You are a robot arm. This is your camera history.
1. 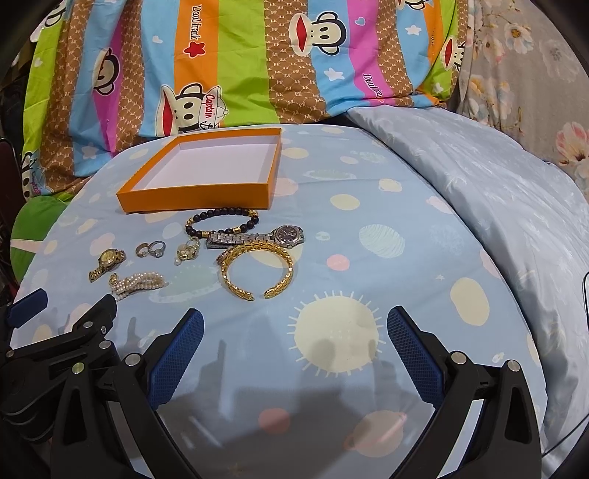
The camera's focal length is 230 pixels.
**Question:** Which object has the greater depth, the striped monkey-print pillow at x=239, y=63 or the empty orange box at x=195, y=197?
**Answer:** The striped monkey-print pillow

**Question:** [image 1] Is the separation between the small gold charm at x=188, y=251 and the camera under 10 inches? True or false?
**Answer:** True

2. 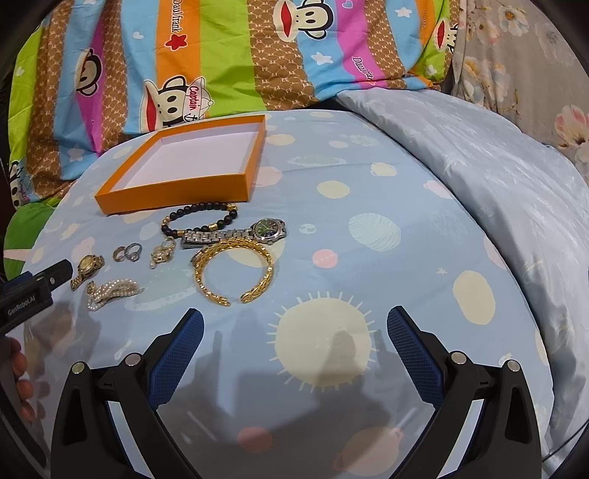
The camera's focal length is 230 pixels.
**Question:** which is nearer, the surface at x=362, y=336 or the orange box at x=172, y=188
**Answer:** The surface at x=362, y=336

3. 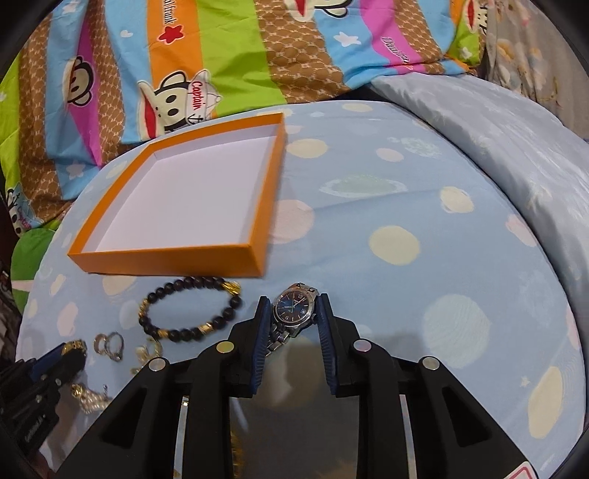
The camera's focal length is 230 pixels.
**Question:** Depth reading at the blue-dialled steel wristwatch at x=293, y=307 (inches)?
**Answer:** 5 inches

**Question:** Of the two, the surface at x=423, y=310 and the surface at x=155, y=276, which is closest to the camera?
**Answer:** The surface at x=423, y=310

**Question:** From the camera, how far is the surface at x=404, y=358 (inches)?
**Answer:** 4 inches

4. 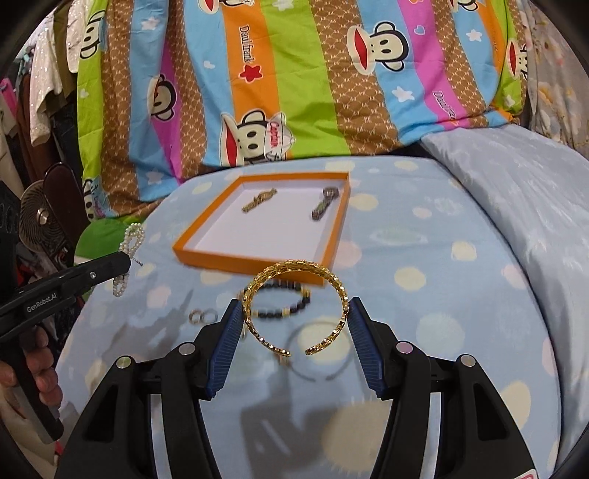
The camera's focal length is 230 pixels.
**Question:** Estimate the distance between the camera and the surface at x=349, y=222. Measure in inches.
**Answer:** 12 inches

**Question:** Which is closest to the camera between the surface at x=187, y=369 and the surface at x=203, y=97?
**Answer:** The surface at x=187, y=369

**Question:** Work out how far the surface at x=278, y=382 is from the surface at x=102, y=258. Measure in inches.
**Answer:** 7 inches

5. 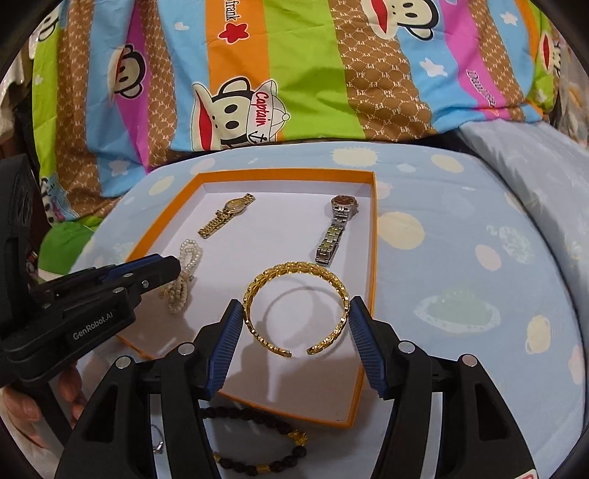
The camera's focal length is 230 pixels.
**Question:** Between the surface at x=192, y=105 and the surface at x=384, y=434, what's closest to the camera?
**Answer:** The surface at x=384, y=434

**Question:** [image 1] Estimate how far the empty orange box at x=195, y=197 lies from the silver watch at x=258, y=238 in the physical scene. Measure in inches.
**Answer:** 4 inches

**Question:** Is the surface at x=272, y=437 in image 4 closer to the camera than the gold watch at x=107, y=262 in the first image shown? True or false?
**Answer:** True

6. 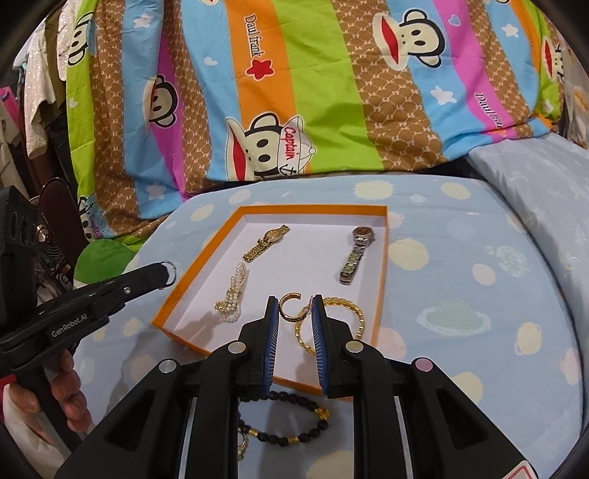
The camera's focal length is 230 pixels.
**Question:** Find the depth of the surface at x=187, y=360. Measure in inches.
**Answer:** 7 inches

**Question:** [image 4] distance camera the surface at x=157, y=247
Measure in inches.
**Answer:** 14 inches

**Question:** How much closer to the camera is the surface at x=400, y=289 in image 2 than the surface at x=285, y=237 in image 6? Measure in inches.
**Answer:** 5 inches

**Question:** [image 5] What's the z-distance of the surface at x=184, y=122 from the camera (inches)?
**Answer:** 16 inches

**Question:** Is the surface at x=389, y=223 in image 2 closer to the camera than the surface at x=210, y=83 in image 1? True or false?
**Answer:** True

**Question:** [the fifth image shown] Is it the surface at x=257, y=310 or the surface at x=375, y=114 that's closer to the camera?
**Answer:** The surface at x=257, y=310

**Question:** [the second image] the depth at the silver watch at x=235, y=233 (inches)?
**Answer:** 7 inches

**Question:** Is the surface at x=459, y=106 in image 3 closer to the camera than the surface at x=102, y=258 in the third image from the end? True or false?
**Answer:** False

